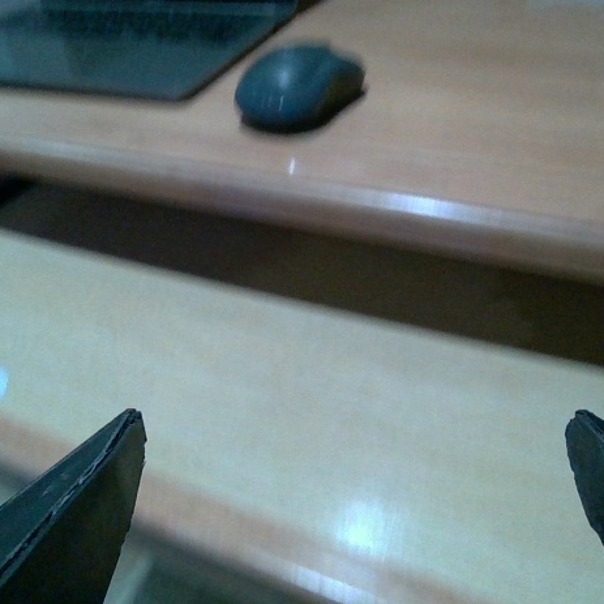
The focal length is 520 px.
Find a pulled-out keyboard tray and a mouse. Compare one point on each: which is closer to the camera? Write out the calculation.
Pulled-out keyboard tray: pixel (285, 388), depth ~ 26.7 cm
Mouse: pixel (295, 88), depth ~ 30.1 cm
Comparison: 26.7 < 30.1
Closer to the camera: pulled-out keyboard tray
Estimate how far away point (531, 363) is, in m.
0.271
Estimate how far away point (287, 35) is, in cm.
43.3
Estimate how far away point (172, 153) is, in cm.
28.8
